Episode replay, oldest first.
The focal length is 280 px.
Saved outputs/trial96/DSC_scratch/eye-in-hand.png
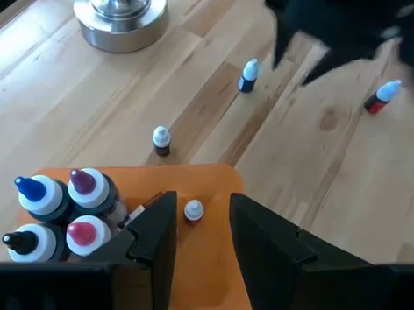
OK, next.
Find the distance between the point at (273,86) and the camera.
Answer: Roughly 38.2cm from the viewpoint.
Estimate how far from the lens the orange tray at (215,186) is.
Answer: I'd say 31.6cm.
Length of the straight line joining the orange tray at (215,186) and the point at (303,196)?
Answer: It's about 9.7cm.
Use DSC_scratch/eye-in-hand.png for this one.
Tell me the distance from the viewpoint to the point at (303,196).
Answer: I'd say 32.2cm.
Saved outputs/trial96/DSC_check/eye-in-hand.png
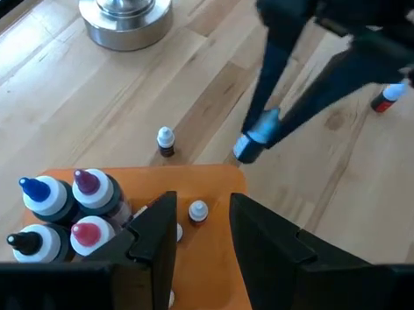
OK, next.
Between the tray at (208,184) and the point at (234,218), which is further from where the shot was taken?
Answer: The tray at (208,184) is the farther one.
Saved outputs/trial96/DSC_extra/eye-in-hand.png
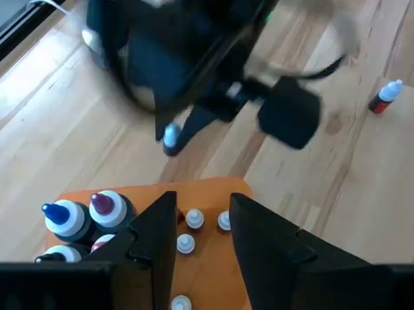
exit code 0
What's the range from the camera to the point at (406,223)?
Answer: Close to 32.2cm.
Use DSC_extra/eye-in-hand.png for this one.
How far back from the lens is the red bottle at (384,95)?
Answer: About 35.9cm.
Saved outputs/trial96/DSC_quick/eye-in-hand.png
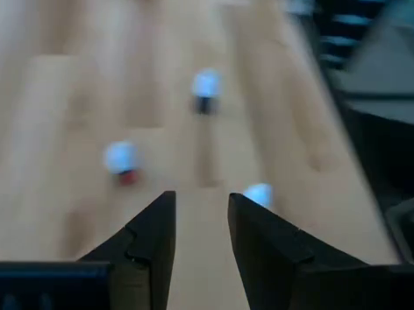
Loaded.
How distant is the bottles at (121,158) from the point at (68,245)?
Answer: My estimate is 7.9cm.
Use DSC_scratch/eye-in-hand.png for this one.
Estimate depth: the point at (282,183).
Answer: Depth: 32.7cm.
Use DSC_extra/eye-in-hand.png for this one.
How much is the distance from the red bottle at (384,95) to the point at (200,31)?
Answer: It comes to 28.8cm.
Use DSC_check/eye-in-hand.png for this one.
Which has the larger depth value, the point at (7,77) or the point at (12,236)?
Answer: The point at (7,77) is deeper.
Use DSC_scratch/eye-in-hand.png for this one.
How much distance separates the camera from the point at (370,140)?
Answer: Roughly 36.0cm.
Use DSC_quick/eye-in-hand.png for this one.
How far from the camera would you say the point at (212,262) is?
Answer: The camera is 22.1cm from the point at (212,262).
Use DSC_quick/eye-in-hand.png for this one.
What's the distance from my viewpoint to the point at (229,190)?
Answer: Somewhere near 25.9cm.
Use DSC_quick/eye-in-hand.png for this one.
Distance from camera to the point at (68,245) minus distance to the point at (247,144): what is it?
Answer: -8.2cm.
